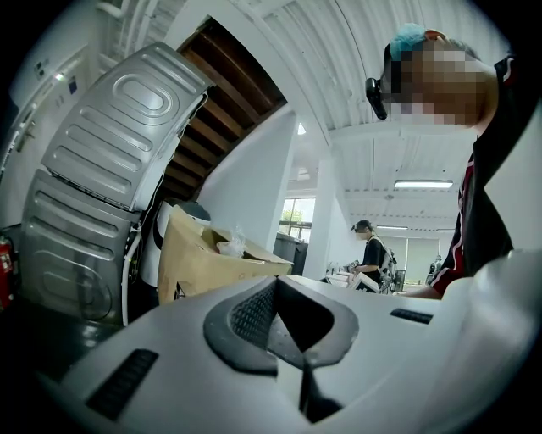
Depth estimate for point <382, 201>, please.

Approx. 111.6 in

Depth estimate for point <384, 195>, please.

Approx. 102.5 in

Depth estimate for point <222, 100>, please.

Approx. 46.5 in

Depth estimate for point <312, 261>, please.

Approx. 62.7 in

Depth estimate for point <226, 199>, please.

Approx. 60.3 in

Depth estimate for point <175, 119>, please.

Approx. 17.9 in

